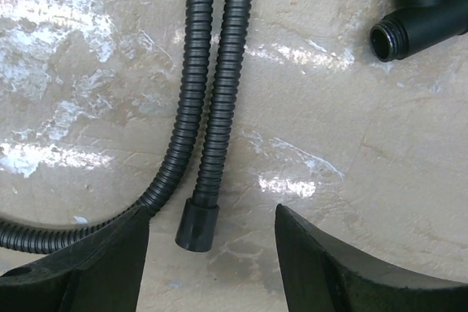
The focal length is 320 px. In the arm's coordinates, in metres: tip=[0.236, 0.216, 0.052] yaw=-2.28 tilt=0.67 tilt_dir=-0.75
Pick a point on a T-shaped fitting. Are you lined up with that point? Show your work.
T-shaped fitting: at (422, 11)
Going straight down, the gripper lands at: (210, 197)
Offset right in the picture ≈ 0.100 m
Offset up in the picture ≈ 0.092 m
Picture right, in the arm's axes = (cos(yaw), sin(yaw)) = (cos(-2.28), sin(-2.28)) = (-0.651, -0.759)
Picture up, in the arm's axes = (-sin(yaw), cos(yaw)) = (0.759, -0.651)
Move = offset right × picture right + offset up × picture up = 0.100 × (-0.651, -0.759) + 0.092 × (0.759, -0.651) = (0.005, -0.136) m
Goal = tip + move = (0.236, 0.216) + (0.005, -0.136) = (0.241, 0.080) m
Length of the move = √(0.005² + (-0.136)²) = 0.136 m
Lined up (within 0.02 m)? 0.136 ≥ 0.02, so no
